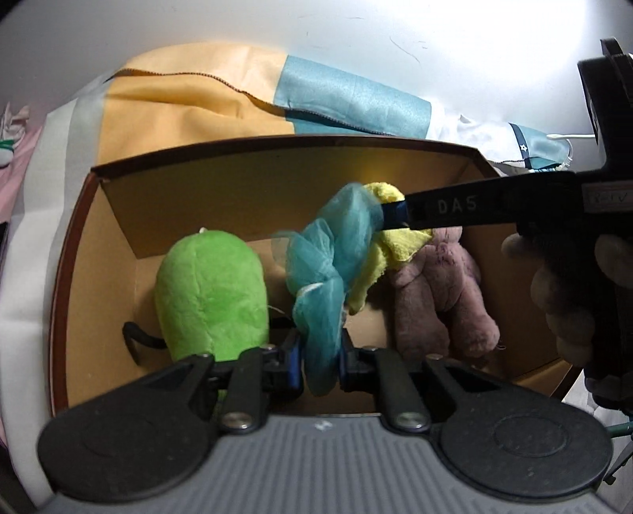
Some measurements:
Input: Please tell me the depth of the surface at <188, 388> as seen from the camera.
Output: Maybe 6.9 cm.
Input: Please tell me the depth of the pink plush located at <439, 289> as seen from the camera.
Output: Maybe 23.2 cm.
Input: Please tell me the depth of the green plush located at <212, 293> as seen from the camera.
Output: Maybe 15.6 cm.
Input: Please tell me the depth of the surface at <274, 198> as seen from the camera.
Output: Maybe 22.7 cm.
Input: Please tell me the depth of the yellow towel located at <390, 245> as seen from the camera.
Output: Maybe 19.6 cm.
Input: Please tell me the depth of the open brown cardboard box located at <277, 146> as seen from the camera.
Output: Maybe 18.8 cm.
